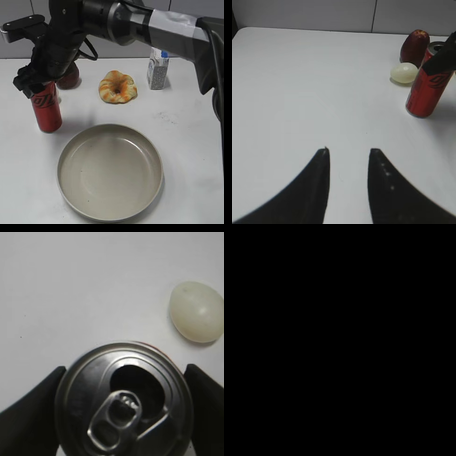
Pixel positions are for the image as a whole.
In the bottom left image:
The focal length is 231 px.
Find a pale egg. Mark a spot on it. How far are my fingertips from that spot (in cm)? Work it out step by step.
Where the fingertips would meet: pixel (126, 385), depth ~ 12.1 cm
Pale egg: pixel (198, 311), depth ~ 17.2 cm
Ahead = object depth - fingertip depth = 17.2 - 12.1 = 5.1 cm
Right of the fingertips ~ 5.3 cm
Down from the fingertips ~ -4.4 cm
Distance = sqrt(ahead**2 + right**2 + down**2) = sqrt(5.1**2 + 5.3**2 + (-4.4)**2) = 8.6 cm
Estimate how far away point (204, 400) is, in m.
0.092
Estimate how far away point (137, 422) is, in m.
0.082
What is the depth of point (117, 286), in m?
0.225
